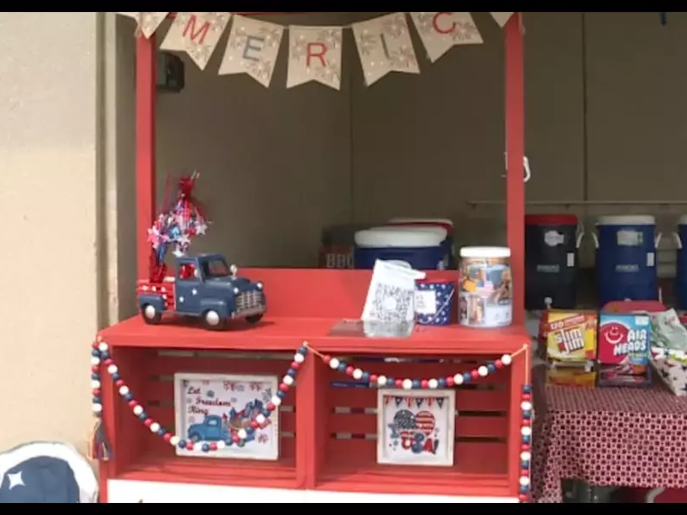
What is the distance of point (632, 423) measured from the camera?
5.52 ft

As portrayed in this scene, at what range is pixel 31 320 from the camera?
177 cm

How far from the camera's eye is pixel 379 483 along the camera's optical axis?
1574mm

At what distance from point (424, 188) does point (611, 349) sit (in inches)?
86.9

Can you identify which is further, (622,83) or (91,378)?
(622,83)

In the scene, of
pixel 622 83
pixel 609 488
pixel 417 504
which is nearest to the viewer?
pixel 417 504

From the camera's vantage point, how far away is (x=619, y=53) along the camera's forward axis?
3951 mm

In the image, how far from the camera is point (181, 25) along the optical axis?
1.70 m

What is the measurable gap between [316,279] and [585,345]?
0.59 m

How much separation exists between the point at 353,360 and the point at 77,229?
59 centimetres

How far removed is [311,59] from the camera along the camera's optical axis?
1715mm

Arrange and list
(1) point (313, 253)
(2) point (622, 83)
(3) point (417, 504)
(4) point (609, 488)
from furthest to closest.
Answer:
(2) point (622, 83)
(1) point (313, 253)
(4) point (609, 488)
(3) point (417, 504)

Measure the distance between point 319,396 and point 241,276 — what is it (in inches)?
11.2

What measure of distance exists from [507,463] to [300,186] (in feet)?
5.55

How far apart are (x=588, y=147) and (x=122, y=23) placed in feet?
8.72

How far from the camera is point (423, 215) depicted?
4.01 meters

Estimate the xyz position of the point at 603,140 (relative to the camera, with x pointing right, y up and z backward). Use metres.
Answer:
(1.12, 0.51, -3.95)

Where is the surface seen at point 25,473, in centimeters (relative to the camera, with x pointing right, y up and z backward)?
(-62, -42, -175)

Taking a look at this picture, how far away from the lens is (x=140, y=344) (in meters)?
1.54

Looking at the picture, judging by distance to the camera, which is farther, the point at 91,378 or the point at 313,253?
the point at 313,253

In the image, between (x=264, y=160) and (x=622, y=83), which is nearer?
(x=264, y=160)

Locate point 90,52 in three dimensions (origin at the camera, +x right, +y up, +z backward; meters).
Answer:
(-0.49, 0.39, -1.73)

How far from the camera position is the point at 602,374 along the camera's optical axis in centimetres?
190
